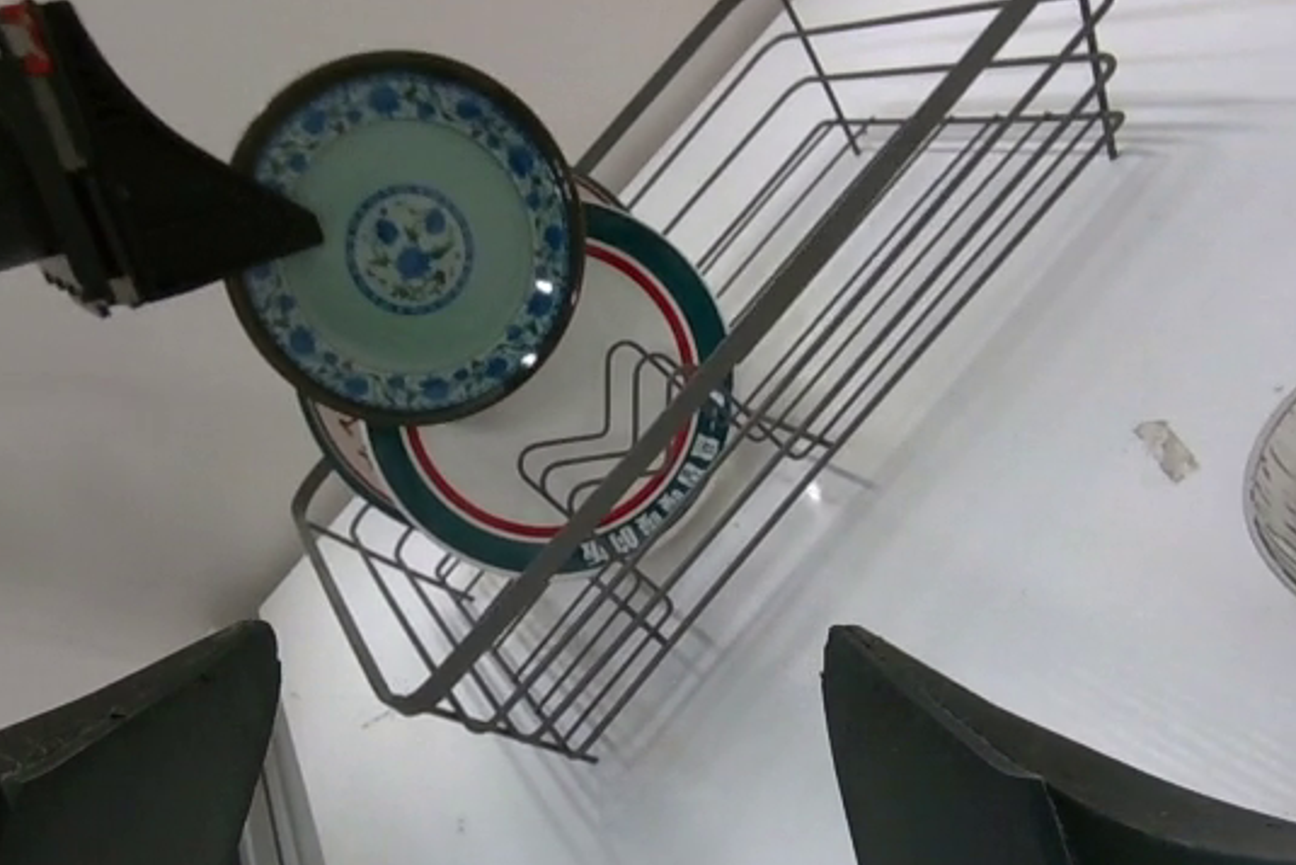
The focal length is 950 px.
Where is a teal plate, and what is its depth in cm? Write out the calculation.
Position in the image: (434, 299)
Edges: (405, 54), (405, 422)
Span in the image = 422 − 54 = 368 px
Actual span ≈ 14.7 cm
Depth = focal length × actual span / span in the image = 950 × 14.7 / 368 = 37.9 cm
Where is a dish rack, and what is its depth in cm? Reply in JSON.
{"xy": [861, 199], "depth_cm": 34.5}
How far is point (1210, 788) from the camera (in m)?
0.26
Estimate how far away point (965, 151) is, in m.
0.50
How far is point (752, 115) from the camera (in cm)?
70.6
